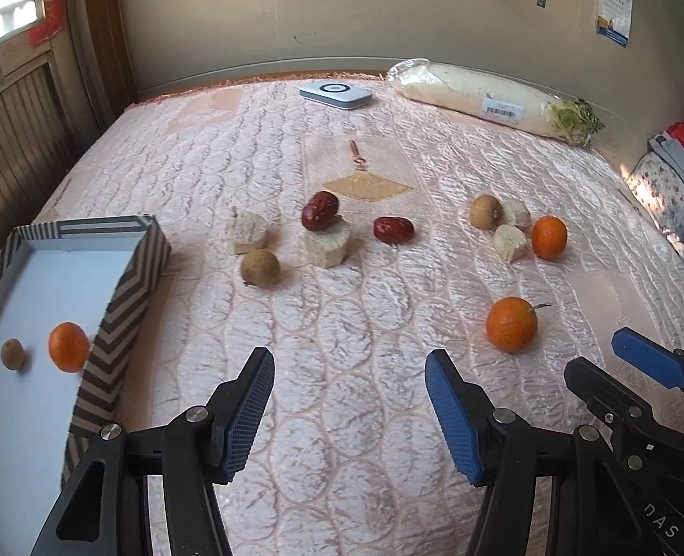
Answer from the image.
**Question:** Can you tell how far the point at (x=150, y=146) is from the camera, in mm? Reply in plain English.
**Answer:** In this image, the depth of the point at (x=150, y=146) is roughly 319 mm.

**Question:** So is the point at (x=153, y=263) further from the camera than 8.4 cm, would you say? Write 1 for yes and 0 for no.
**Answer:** 1

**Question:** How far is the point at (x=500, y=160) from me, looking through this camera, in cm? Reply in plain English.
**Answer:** The estimated depth of the point at (x=500, y=160) from the camera is 29.7 cm.

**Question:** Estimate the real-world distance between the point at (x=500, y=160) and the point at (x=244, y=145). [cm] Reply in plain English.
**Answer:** From the point at (x=500, y=160) to the point at (x=244, y=145) it is 28.2 cm.

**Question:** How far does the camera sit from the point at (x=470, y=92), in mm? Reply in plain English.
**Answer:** The distance from the camera to the point at (x=470, y=92) is 329 mm.

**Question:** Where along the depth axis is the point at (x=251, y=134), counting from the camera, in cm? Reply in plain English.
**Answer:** In camera coordinates, the point at (x=251, y=134) has a depth of 31.4 cm.

